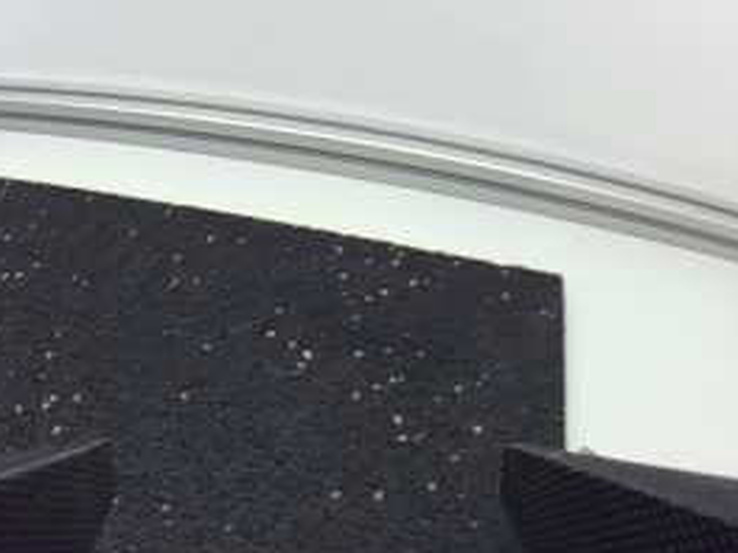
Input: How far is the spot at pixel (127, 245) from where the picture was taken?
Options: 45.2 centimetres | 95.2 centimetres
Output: 45.2 centimetres
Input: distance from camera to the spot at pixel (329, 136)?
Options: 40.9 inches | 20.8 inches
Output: 20.8 inches
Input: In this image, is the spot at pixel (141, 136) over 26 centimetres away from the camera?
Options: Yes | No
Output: Yes
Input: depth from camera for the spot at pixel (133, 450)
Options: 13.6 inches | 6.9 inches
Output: 13.6 inches
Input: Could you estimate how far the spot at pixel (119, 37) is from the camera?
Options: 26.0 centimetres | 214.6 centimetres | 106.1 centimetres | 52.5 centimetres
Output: 52.5 centimetres
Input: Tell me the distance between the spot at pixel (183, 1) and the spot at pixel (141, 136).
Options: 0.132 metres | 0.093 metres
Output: 0.132 metres
